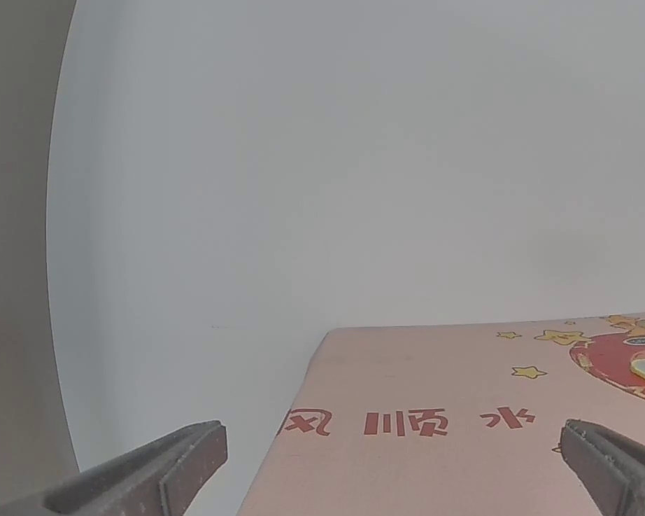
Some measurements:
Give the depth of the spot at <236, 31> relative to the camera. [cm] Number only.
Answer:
61.9
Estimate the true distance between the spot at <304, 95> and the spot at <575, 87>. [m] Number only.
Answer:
0.503
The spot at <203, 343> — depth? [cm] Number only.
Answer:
64.3
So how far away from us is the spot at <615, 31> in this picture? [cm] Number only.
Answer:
51.5
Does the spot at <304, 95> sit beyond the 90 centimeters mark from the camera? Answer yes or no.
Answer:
No.
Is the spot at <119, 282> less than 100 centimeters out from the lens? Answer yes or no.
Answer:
Yes.
